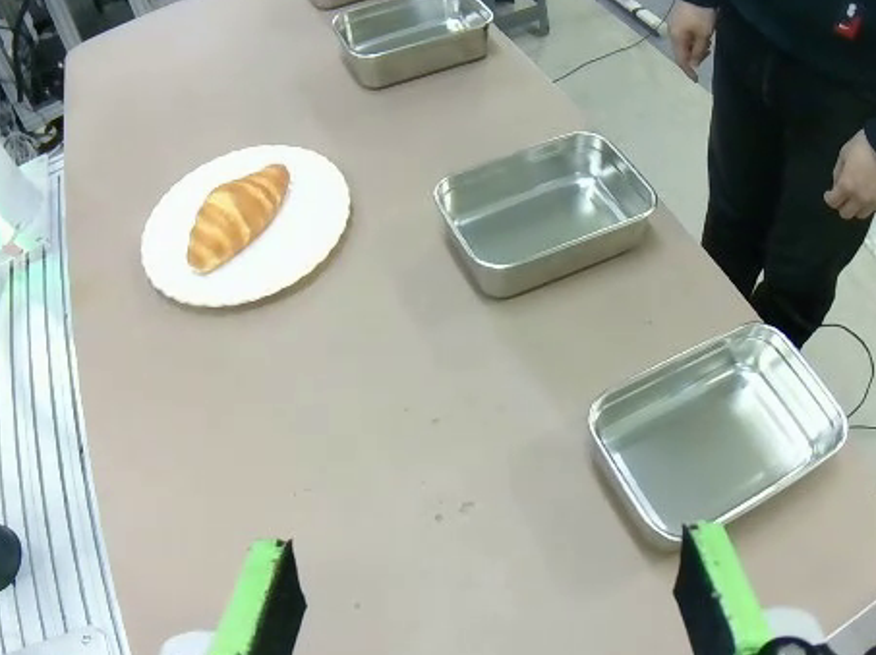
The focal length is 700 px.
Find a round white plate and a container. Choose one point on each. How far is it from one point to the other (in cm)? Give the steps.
Round white plate: pixel (316, 211), depth ≈ 68.1 cm
Container: pixel (563, 205), depth ≈ 66.9 cm
Difference across the image ≈ 24.5 cm
Depth difference = 68.1 − 66.9 = 1.2 cm
Distance = √(difference across the image² + depth difference²) = √(24.5² + 1.2²) = 24.5 cm
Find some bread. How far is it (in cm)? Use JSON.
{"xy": [238, 211], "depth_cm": 65.0}
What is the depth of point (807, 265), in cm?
101.8
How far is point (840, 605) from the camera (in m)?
0.446
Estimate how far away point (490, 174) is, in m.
0.646
